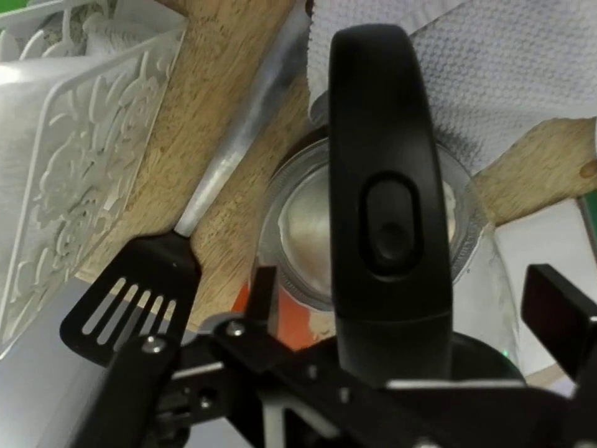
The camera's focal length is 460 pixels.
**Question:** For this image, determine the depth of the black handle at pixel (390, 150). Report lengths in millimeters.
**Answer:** approx. 141 millimeters

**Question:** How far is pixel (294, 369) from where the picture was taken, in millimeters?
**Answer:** approx. 92 millimeters

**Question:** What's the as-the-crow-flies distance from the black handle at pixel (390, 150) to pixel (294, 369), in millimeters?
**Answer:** approx. 78 millimeters

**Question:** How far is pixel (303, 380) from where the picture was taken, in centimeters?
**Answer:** approx. 8.8 centimeters

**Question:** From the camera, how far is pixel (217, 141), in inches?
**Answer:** approx. 12.1 inches

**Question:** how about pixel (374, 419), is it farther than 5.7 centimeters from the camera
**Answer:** yes

